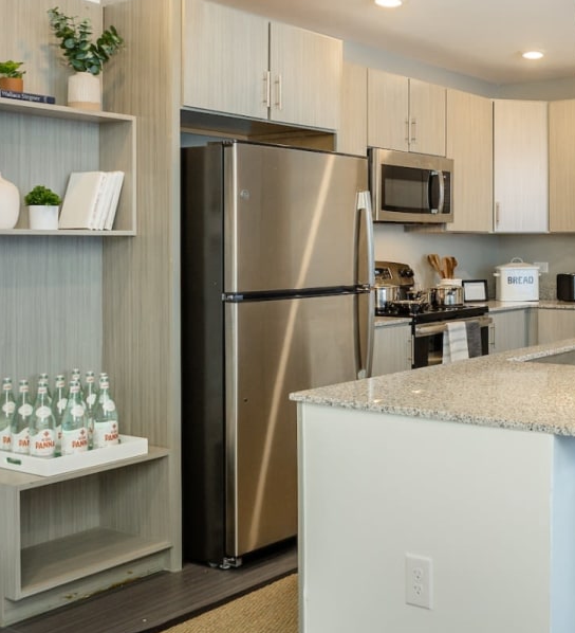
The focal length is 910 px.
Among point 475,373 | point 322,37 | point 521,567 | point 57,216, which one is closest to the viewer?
point 521,567

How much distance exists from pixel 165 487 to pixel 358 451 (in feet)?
5.10

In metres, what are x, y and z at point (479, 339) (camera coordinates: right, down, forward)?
(1.13, 0.13, 5.31)

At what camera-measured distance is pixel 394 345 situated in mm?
4706

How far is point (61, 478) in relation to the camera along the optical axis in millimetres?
3348

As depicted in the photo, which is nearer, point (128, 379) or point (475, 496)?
point (475, 496)

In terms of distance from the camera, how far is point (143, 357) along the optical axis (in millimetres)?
3774

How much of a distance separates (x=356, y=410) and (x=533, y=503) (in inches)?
19.7

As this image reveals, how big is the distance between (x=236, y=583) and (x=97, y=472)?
67 cm

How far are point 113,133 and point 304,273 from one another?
38.3 inches

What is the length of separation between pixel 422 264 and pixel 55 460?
3204 millimetres

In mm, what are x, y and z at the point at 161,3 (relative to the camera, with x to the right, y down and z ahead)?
(-494, -1224, 3557)

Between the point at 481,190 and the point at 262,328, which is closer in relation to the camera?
the point at 262,328

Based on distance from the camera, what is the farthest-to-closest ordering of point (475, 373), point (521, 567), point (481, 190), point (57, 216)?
1. point (481, 190)
2. point (57, 216)
3. point (475, 373)
4. point (521, 567)

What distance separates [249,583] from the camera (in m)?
3.56

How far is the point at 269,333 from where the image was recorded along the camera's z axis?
3.75m

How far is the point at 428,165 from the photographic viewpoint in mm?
5293

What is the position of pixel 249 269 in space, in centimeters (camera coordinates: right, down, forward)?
(-15, -19, 365)

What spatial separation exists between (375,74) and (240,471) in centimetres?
241

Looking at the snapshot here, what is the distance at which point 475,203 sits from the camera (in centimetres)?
579

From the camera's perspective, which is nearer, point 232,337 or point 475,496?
point 475,496

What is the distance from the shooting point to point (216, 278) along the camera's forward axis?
363 cm

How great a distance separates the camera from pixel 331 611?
7.96ft
